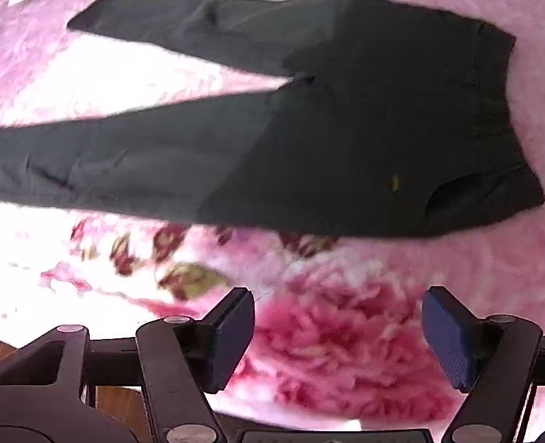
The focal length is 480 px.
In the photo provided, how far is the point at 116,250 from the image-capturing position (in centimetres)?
58.0

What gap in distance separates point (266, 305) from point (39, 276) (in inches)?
12.15

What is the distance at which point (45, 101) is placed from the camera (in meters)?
0.802

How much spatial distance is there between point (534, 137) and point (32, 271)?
68.2 cm

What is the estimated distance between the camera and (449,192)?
0.516 m

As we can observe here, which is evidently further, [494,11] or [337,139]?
[494,11]

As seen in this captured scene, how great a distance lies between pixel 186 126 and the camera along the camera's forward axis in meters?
0.668

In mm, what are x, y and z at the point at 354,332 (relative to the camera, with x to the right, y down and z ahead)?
(79, 110, 470)

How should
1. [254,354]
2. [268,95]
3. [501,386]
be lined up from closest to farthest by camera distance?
[501,386] < [254,354] < [268,95]

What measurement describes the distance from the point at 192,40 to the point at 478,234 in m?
0.577

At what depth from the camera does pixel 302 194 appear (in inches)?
22.00

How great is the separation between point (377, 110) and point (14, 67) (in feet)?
2.530

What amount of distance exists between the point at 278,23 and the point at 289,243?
0.426m

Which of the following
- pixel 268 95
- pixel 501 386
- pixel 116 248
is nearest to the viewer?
pixel 501 386

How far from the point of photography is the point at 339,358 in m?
0.470

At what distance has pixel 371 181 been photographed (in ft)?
1.798

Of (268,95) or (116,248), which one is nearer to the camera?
(116,248)

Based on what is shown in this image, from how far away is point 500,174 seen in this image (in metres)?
0.511

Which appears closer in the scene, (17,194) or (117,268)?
(117,268)

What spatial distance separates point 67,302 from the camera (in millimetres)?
571

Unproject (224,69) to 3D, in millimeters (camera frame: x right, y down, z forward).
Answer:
(-81, -239, 748)

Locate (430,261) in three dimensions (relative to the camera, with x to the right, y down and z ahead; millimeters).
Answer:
(165, 44, 492)

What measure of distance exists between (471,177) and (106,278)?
44.1cm
